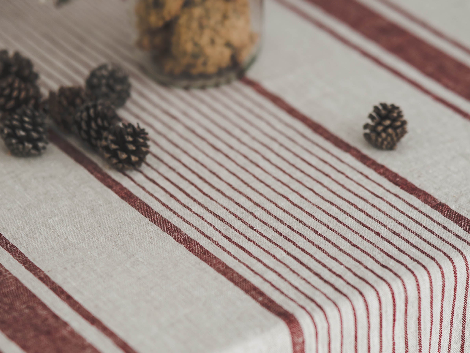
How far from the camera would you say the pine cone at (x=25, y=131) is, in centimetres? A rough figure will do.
From the lens, the pine cone at (x=25, y=131) is about 85 centimetres away.
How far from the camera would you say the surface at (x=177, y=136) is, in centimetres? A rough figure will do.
From the lens, the surface at (x=177, y=136) is about 88 centimetres away.
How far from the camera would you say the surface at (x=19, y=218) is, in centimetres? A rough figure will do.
From the lens, the surface at (x=19, y=218) is about 80 centimetres away.
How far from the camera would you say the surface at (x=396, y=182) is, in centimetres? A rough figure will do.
From the lens, the surface at (x=396, y=182) is about 84 centimetres away.
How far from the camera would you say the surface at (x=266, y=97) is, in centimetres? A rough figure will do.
From the lens, the surface at (x=266, y=97) is about 93 centimetres away.
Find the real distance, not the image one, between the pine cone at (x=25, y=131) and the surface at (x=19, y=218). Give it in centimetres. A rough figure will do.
Straight-line distance, the pine cone at (x=25, y=131) to the surface at (x=19, y=218): 7 centimetres.
